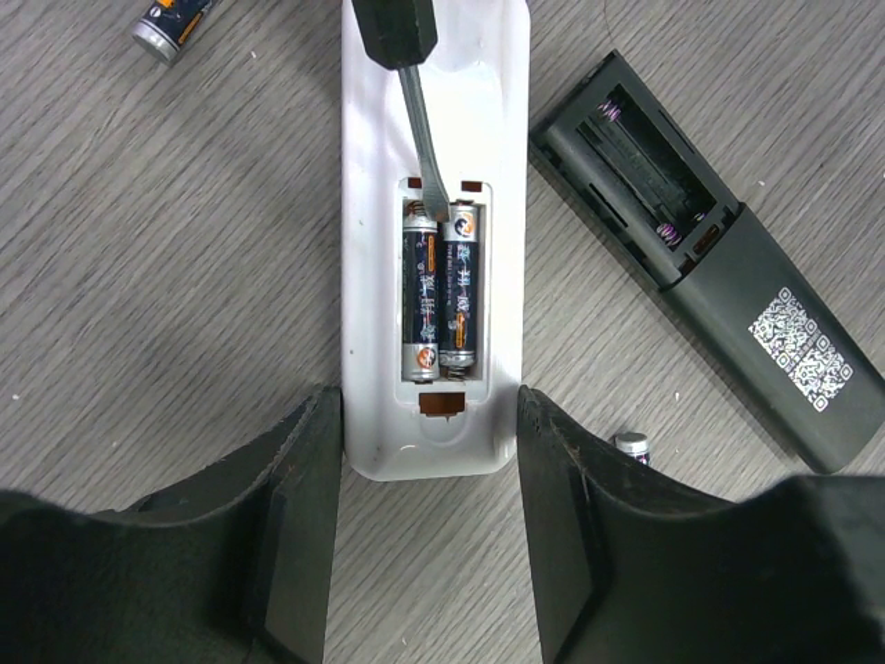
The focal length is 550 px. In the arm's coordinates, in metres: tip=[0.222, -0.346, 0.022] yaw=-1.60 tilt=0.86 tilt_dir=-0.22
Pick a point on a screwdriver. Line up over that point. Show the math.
Screwdriver: pixel (397, 28)
Spot straight below the gripper: (431, 401)
Offset right in the picture ≈ -0.017 m
Offset up in the picture ≈ 0.071 m
Picture right, in the arm's axes = (cos(yaw), sin(yaw)) = (cos(-1.60), sin(-1.60)) = (-0.029, -1.000)
Picture up, in the arm's axes = (-sin(yaw), cos(yaw)) = (1.000, -0.029)
Move = offset right * picture right + offset up * picture up = -0.017 * (-0.029, -1.000) + 0.071 * (1.000, -0.029) = (0.071, 0.015) m
Goal = tip + move = (0.222, -0.346) + (0.071, 0.015) = (0.293, -0.331) m
Length of the move = sqrt(0.071^2 + 0.015^2) = 0.073 m
Lined up before the move (within 0.02 m)? 0.073 >= 0.02, so no
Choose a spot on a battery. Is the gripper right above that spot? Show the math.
Battery: pixel (419, 228)
Spot straight below the gripper: (431, 401)
Offset right in the picture ≈ -0.005 m
Offset up in the picture ≈ 0.045 m
Picture right, in the arm's axes = (cos(yaw), sin(yaw)) = (cos(-1.60), sin(-1.60)) = (-0.029, -1.000)
Picture up, in the arm's axes = (-sin(yaw), cos(yaw)) = (1.000, -0.029)
Move = offset right * picture right + offset up * picture up = -0.005 * (-0.029, -1.000) + 0.045 * (1.000, -0.029) = (0.045, 0.004) m
Goal = tip + move = (0.222, -0.346) + (0.045, 0.004) = (0.267, -0.342) m
Length of the move = sqrt(0.045^2 + 0.004^2) = 0.045 m
Lined up (within 0.02 m)? 0.045 >= 0.02, so no
